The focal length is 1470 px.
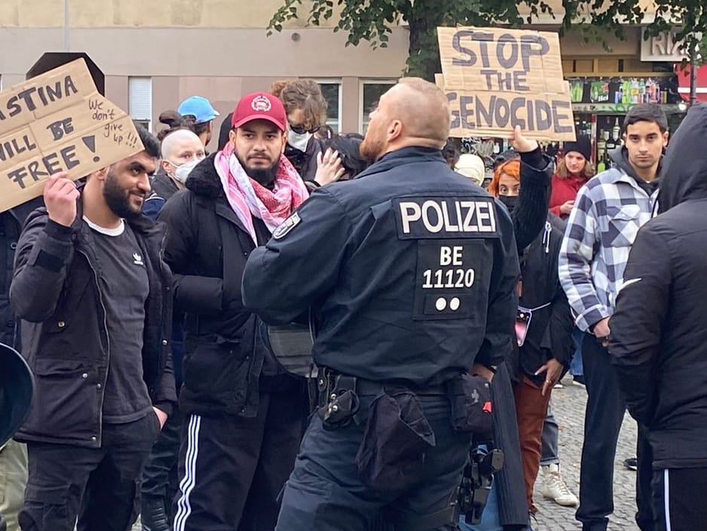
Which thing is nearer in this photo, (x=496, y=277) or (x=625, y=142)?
(x=496, y=277)

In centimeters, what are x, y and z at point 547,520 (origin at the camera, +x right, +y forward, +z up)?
(102, 782, -135)

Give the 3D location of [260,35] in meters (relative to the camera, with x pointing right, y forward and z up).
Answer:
(-1.77, 27.98, 4.39)

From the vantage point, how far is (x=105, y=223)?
4.94m

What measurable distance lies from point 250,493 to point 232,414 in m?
0.40

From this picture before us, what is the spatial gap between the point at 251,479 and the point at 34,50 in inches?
937

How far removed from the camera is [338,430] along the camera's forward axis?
433cm

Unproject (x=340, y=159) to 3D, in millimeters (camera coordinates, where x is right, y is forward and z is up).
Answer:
(-47, 5139, 368)

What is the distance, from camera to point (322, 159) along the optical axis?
5049mm

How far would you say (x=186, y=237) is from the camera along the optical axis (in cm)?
544

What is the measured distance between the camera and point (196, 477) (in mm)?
5293

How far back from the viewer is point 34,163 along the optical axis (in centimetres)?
481

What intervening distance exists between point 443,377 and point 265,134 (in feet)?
4.73

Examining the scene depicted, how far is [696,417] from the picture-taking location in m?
4.56

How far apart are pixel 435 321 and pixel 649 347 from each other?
0.76 meters

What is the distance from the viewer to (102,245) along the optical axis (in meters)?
4.90

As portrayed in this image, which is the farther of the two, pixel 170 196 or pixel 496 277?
pixel 170 196

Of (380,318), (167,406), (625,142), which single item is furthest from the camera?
(625,142)

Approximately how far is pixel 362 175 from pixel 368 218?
0.24 meters

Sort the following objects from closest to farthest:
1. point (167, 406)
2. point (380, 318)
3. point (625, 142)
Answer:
1. point (380, 318)
2. point (167, 406)
3. point (625, 142)

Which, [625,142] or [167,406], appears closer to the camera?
[167,406]

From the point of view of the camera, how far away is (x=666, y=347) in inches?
184

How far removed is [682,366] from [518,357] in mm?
2678
